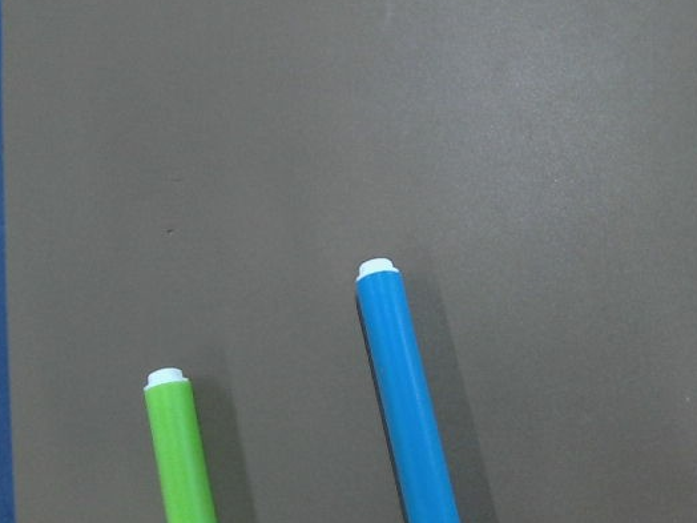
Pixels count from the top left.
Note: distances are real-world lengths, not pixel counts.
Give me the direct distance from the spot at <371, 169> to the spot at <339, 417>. 0.093 m.
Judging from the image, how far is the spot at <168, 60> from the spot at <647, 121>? 0.193 m.
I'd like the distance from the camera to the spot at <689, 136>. 0.218 m.
